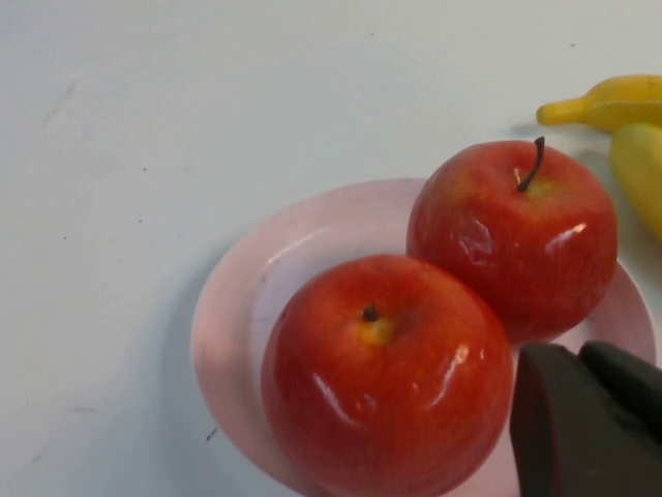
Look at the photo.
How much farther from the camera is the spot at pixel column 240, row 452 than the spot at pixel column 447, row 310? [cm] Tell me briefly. The spot at pixel column 240, row 452 is 3.6cm farther back.
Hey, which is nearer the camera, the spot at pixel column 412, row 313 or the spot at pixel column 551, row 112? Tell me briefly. The spot at pixel column 412, row 313 sits closer.
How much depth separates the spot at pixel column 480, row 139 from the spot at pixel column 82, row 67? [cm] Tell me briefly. The spot at pixel column 82, row 67 is 12.9cm farther back.
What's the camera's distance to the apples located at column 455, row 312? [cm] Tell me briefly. Close to 18.5cm.
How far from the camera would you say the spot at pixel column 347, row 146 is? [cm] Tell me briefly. The spot at pixel column 347, row 146 sits about 39.1cm away.
